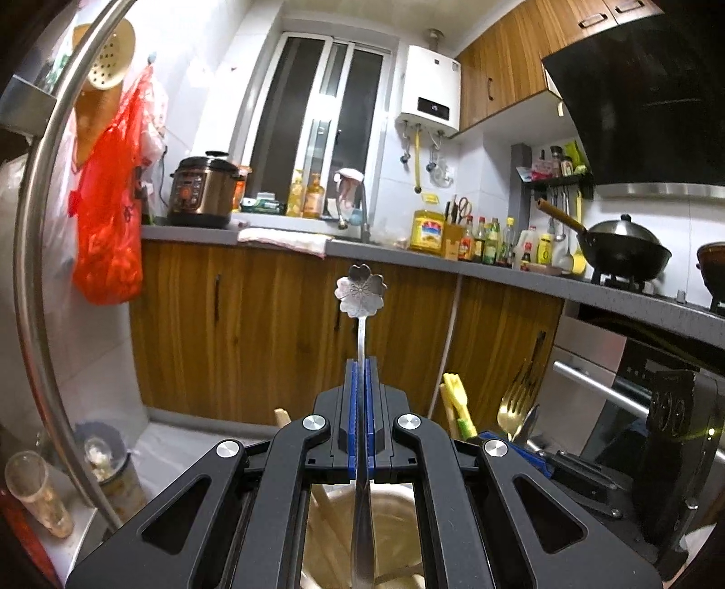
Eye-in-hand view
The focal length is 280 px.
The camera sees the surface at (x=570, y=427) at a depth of 45.5 cm.
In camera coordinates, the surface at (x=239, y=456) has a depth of 6.3 cm.
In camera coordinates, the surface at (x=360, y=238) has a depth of 130.3 cm.
